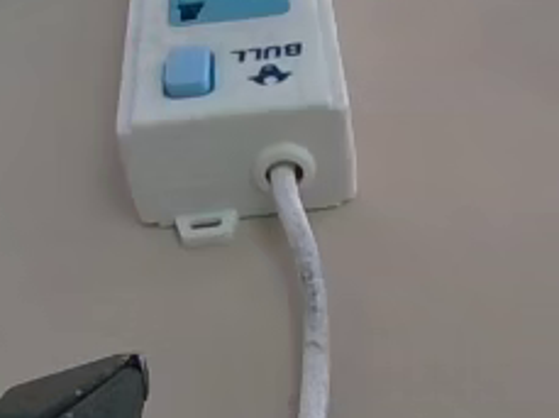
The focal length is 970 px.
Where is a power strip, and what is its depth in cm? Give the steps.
Position in the image: (233, 72)
Edge pixels: (126, 51), (332, 24)
Apparent span = sqrt((332 - 126)^2 + (51 - 24)^2) = 208 px
Physical span ≈ 5.1 cm
Depth = focal length * physical span / apparent span = 970 * 5.1 / 208 = 23.8 cm
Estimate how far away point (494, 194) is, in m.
0.246
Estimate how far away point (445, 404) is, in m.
0.200
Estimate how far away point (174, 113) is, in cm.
21.9
